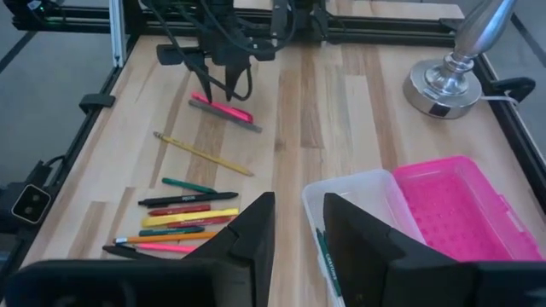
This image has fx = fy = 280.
Suppose the picture is rotated 270 degrees clockwise. Is the pink pen at (152, 246) then in the bottom or top half? Answer in JSON.
Answer: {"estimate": "bottom"}
With the gripper at the image centre, which of its sides is more likely to bump the green pen at (188, 186), left or right? Answer in JSON.
Answer: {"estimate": "left"}
